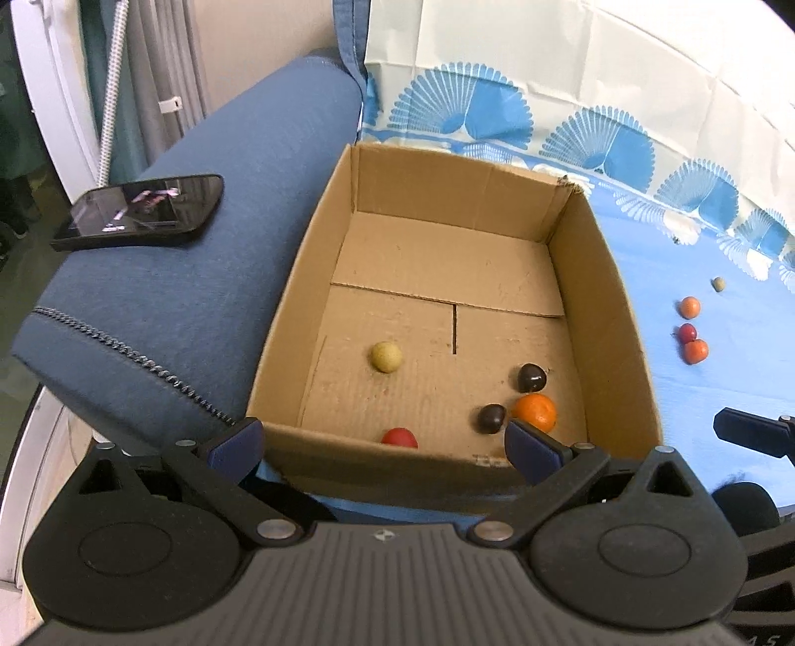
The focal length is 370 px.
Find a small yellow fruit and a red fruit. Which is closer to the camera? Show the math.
Small yellow fruit: at (385, 355), depth ≈ 32.2 cm
Red fruit: at (401, 436), depth ≈ 27.9 cm
Compare the depths: 27.9 < 32.2
Answer: red fruit
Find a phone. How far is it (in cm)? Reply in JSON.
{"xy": [153, 211], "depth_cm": 23.2}
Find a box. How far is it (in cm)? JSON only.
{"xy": [484, 268], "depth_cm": 42.2}
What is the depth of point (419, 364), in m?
0.344
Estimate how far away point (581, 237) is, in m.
0.366
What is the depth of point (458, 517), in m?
0.288
